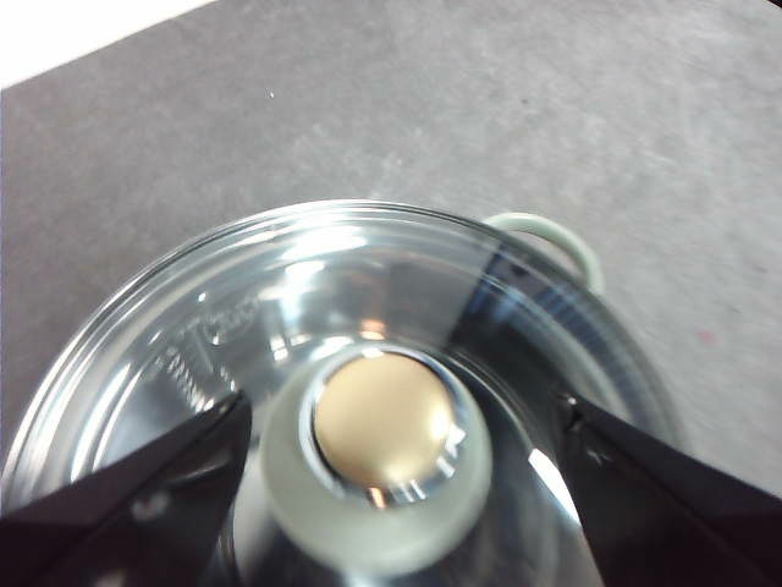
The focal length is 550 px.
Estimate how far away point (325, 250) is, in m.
0.256
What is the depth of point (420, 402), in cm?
15.6
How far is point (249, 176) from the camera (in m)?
0.439
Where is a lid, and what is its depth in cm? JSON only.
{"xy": [438, 347], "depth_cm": 29.4}
